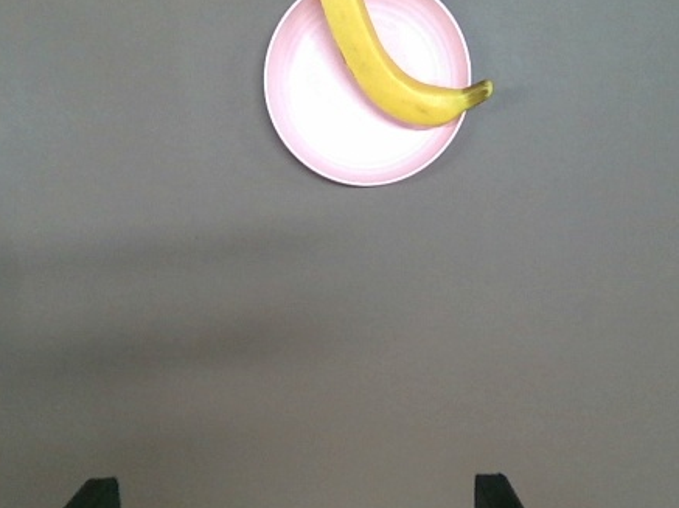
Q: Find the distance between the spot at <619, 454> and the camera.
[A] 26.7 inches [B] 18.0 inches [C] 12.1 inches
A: A
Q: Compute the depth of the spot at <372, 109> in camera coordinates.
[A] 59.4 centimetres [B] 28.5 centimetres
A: A
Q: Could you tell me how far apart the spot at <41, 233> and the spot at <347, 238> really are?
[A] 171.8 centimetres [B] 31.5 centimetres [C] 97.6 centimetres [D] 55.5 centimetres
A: B
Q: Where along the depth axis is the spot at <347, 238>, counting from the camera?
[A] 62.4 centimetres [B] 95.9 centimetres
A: A
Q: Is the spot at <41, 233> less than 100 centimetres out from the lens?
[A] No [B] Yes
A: B
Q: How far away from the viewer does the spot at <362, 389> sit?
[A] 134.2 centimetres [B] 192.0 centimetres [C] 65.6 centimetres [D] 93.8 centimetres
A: C
